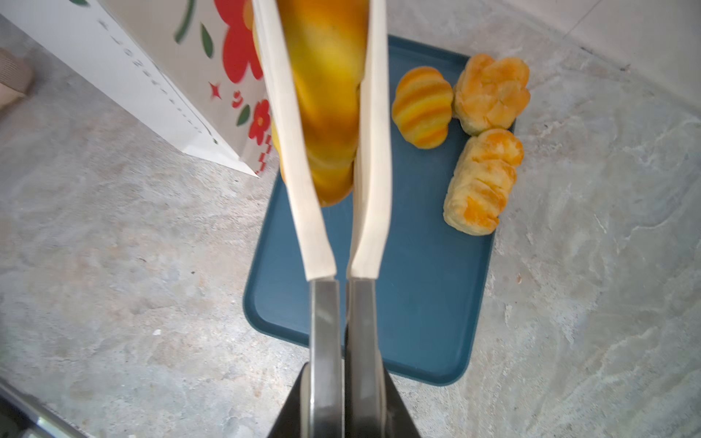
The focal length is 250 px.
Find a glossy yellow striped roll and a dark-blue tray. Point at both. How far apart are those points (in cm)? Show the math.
Glossy yellow striped roll: at (422, 110), depth: about 27.4 cm
Dark-blue tray: at (436, 260), depth: about 29.9 cm
Difference in the image plane: about 16.2 cm
Depth difference = 29.9 - 27.4 = 2.5 cm
Distance = sqrt(difference in the image plane^2 + depth difference^2) = sqrt(16.2^2 + 2.5^2) = 16.4 cm
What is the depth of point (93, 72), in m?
0.179
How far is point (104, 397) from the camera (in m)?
0.288
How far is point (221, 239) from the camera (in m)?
0.307
